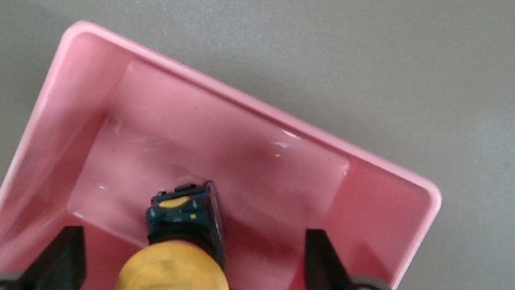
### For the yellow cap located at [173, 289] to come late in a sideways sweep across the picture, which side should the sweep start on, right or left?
right

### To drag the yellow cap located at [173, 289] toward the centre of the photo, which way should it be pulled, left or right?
right

